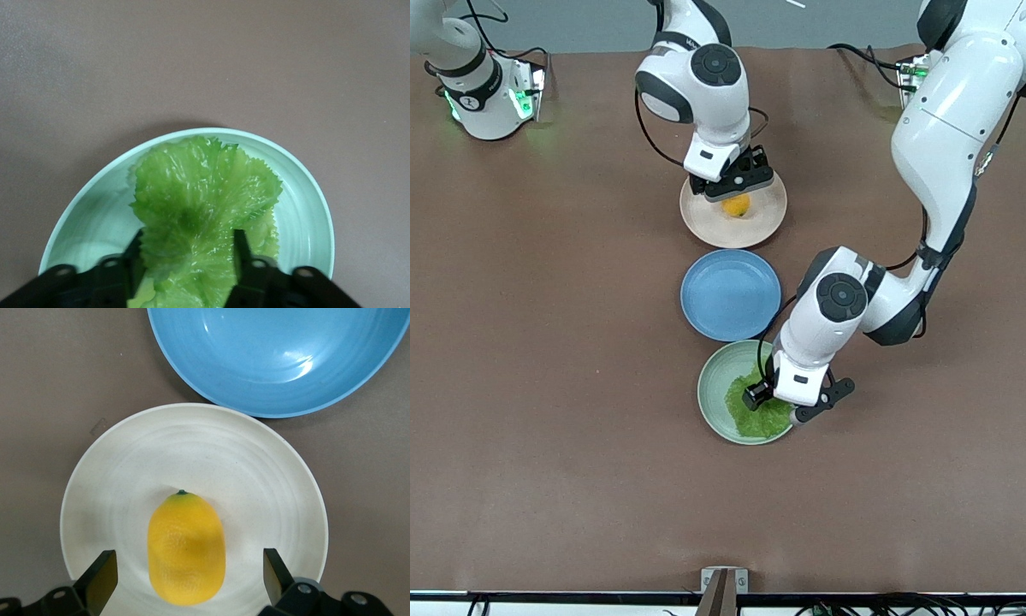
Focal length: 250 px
Q: How much greater is the camera distance to the surface at (122, 430) than to the surface at (293, 600)? Reply in plain English.
A: Depth-wise, the surface at (122, 430) exceeds the surface at (293, 600) by 103 mm.
Q: Distance of the beige plate at pixel (256, 474) from the lens? Reply in plain English.
A: Relative to the camera, the beige plate at pixel (256, 474) sits at a depth of 216 mm.
Q: I'd like the distance from the camera to the lemon at pixel (187, 549). Reply in plain English.
A: The lemon at pixel (187, 549) has a depth from the camera of 171 mm.
Q: Report the depth value at the surface at (125, 588). Reply in plain English.
A: The surface at (125, 588) lies at roughly 235 mm from the camera.
